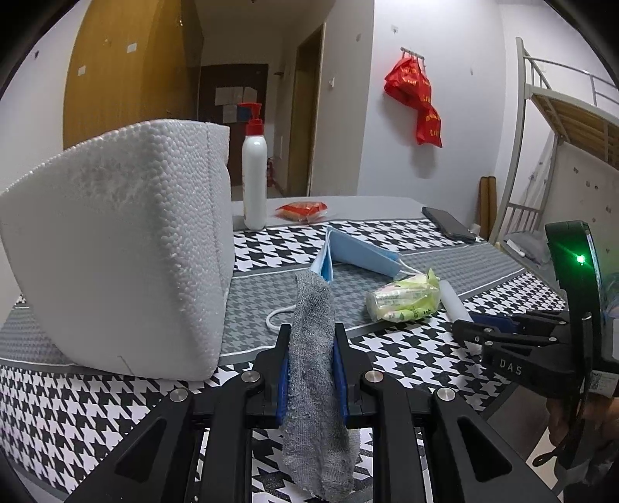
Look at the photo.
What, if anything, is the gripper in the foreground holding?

The gripper appears to be holding a piece of grey fabric between its fingers.

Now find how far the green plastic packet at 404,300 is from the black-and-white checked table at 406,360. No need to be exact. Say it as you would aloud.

fifty-four millimetres

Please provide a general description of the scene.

The photo shows an indoor room with a table covered by a black-and-white houndstooth cloth, on which several everyday items are placed, including a white bottle with a red pump and a blue face mask. Red bags hang on the white wall behind it, and a bunk bed stands to the right. Black gripper parts are visible in the foreground, and another black device appears at the right edge.

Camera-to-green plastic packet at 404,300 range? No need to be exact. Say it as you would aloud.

two hundred one millimetres

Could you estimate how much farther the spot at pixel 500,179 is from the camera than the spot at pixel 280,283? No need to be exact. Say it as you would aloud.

one thousand four hundred twenty-two millimetres

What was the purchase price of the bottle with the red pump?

The photo cannot show this.

